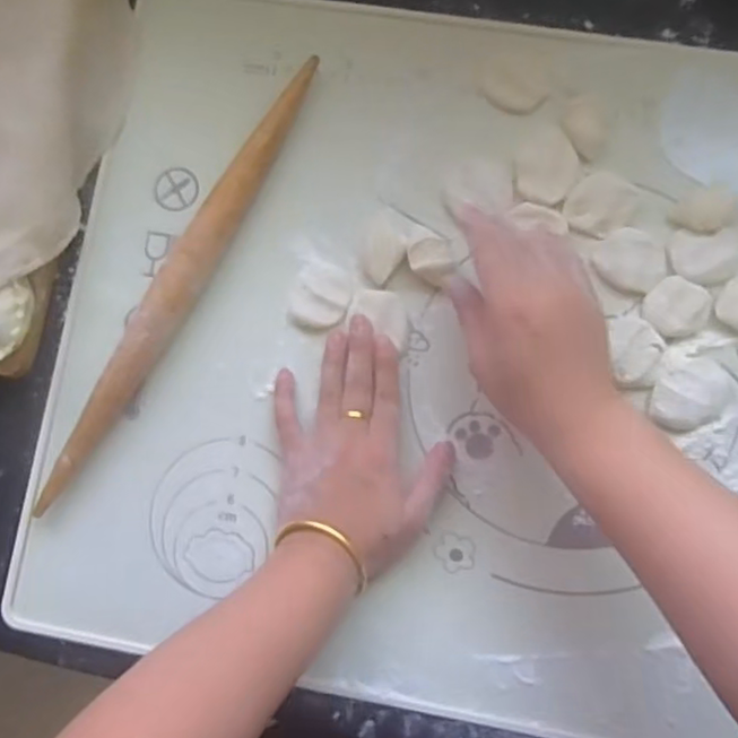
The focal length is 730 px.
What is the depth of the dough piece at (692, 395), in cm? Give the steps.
Endpoints: (649, 396), (736, 396)
Actual size: about 5.3 cm
Apparent size = 736 - 649 = 87 px
Distance from the camera = focal length * actual size / apparent size = 730 * 5.3 / 87 = 44.5 cm
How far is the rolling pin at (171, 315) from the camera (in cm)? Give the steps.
Endpoints: (315, 57), (36, 519)
Actual size: about 34.2 cm
Apparent size = sqrt((315 - 36)^2 + (519 - 57)^2) = 540 px
Distance from the camera = focal length * actual size / apparent size = 730 * 34.2 / 540 = 46.2 cm
